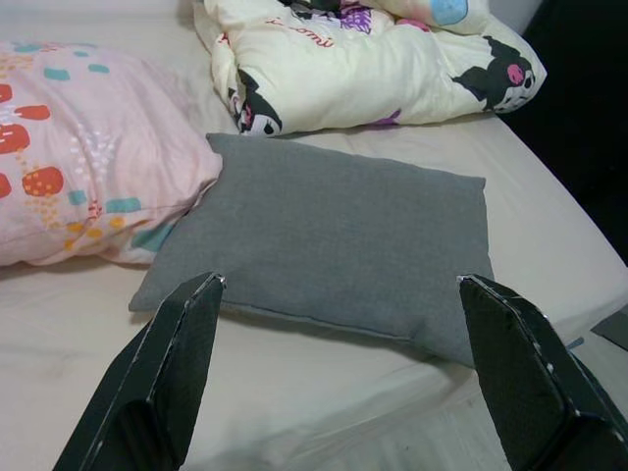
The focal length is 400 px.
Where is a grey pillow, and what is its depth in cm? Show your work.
Pixel: (328, 237)
Edge pixels: (180, 220), (490, 271)
Size in the image = √((490 - 180)² + (271 - 220)²) = 314 px
Actual size ≈ 36.0 cm
Depth = focal length · actual size / size in the image = 400 · 36.0 / 314 = 45.9 cm
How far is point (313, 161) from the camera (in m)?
0.494
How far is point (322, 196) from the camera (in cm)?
45.5
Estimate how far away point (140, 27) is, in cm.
80.6
